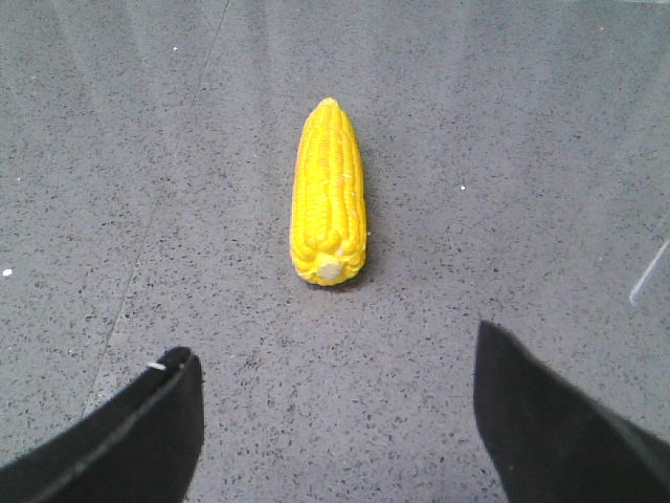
**Question:** depth of the corn
No need to be exact. Reply in plain English.
**Answer:** Roughly 12in from the viewpoint.

**Question:** Quick one: is the corn under 0.86in wide?
**Answer:** no

